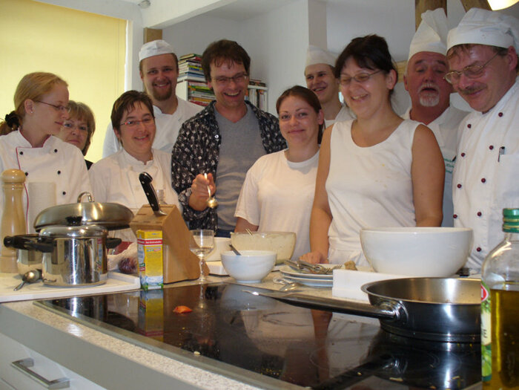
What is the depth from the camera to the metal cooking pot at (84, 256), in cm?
133.6
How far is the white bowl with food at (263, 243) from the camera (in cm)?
163.7
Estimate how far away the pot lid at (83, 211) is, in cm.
153.0
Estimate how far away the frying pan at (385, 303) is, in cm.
77.2
